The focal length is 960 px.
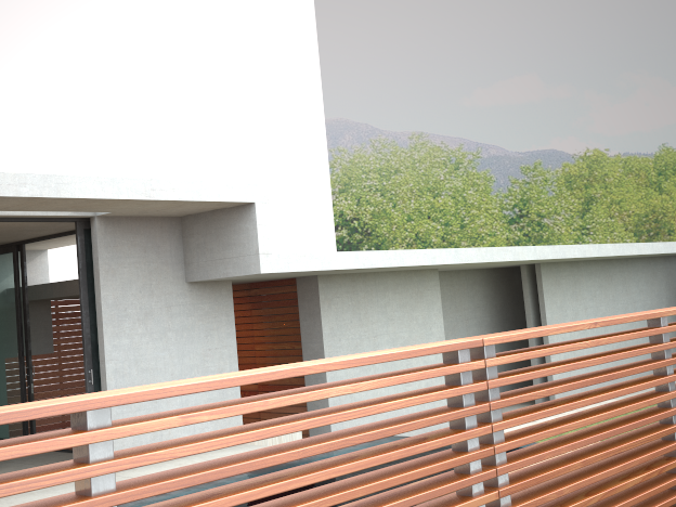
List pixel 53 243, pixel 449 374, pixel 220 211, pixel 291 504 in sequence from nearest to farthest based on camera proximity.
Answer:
pixel 291 504, pixel 449 374, pixel 220 211, pixel 53 243

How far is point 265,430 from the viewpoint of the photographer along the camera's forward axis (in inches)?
117

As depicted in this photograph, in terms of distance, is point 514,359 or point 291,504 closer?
point 291,504

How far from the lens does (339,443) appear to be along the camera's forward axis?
126 inches

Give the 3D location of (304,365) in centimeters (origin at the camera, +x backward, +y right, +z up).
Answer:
(-312, -11, -36)

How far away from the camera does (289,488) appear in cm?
301

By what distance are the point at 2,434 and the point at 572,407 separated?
42.1 ft

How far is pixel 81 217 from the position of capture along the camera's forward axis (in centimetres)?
1217

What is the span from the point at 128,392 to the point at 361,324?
13.5 m

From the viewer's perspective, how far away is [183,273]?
520 inches

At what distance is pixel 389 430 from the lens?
3.41 m

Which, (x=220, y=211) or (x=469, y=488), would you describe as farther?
(x=220, y=211)

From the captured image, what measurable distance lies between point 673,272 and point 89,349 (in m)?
18.1

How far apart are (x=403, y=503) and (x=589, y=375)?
64.7 inches

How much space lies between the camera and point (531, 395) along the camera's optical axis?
4.15 metres

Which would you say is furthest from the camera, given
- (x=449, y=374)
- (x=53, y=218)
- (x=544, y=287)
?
(x=544, y=287)

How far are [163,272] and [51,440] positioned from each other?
35.0ft

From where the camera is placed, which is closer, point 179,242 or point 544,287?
point 179,242

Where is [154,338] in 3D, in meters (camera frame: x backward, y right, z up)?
(-12.71, -2.45, -1.14)

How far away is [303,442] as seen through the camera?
10.5 feet

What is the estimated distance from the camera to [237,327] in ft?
55.8

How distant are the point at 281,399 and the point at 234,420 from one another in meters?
10.9

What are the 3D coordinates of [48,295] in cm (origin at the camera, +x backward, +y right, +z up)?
(-1549, -477, -69)
